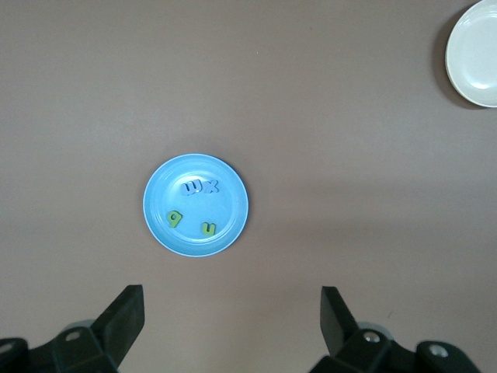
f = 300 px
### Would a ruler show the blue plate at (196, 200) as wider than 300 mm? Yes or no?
No.

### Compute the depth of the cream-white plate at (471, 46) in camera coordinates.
56.7 cm.

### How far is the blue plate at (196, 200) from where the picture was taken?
59.1 cm.

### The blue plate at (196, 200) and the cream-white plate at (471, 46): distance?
60.3 cm.

